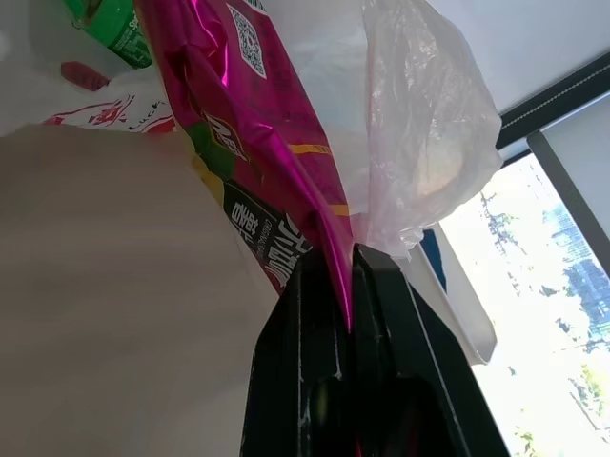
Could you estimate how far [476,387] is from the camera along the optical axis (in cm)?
5.9

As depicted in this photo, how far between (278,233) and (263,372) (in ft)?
0.148

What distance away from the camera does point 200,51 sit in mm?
89

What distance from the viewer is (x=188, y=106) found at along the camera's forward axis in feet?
0.320

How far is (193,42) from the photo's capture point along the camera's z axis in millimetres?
88

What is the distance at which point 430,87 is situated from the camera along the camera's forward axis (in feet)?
0.580

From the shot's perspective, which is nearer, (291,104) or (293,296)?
(293,296)

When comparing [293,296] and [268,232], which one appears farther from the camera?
[268,232]

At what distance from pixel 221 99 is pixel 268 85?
0.026m

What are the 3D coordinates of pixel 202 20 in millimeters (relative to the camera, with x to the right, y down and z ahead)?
(-24, -50, 90)

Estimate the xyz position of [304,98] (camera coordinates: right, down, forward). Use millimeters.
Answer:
(2, -42, 120)

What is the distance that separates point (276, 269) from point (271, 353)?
0.053 m

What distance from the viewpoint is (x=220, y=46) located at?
9.4cm

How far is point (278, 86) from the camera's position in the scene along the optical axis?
0.367ft

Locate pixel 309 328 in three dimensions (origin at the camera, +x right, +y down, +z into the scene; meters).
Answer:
(0.002, 0.017, 0.063)

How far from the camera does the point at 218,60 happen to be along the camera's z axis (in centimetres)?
9.1

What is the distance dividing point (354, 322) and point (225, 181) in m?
0.063

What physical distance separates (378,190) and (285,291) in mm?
90

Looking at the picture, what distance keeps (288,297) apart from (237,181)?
0.046 metres

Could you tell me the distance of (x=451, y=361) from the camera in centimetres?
6.1
